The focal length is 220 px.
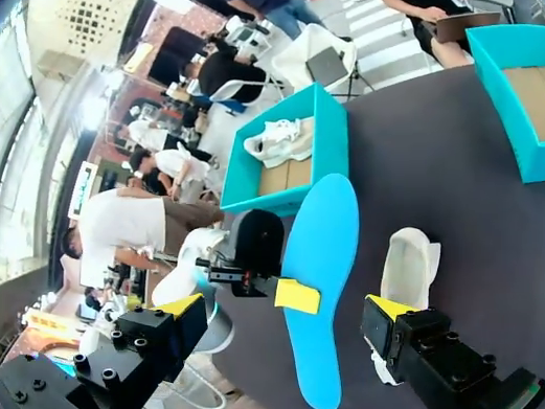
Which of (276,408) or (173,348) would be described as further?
(276,408)

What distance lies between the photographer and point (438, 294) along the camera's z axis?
0.948 feet

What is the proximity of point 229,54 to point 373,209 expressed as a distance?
75.10 inches

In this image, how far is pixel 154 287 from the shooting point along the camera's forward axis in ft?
7.172

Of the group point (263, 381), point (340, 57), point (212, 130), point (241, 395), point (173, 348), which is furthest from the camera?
point (212, 130)

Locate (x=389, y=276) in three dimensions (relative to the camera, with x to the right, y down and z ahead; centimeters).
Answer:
(19.2, 11.7, 31.1)

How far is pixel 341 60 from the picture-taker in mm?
1227

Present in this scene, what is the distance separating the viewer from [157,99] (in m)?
4.754

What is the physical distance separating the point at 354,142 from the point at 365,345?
1.603ft

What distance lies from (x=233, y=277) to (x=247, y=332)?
1.762 feet

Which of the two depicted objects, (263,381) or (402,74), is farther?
(402,74)

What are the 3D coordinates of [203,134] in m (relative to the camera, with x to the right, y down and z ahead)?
(-1.393, -1.417, 4.136)

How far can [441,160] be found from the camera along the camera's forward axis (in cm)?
34.6

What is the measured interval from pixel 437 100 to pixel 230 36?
3.892m

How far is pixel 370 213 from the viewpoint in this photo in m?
0.449

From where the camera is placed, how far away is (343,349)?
0.392m

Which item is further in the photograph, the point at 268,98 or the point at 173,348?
the point at 268,98

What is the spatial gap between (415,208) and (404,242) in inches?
5.40

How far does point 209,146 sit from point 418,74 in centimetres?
328.1

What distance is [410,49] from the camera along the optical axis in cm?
122.7

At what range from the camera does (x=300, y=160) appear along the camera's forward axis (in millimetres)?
651

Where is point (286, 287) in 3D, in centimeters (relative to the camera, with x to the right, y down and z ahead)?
(1.2, 7.4, 18.8)

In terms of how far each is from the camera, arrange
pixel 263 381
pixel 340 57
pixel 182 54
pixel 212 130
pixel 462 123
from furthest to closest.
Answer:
pixel 182 54, pixel 212 130, pixel 340 57, pixel 263 381, pixel 462 123
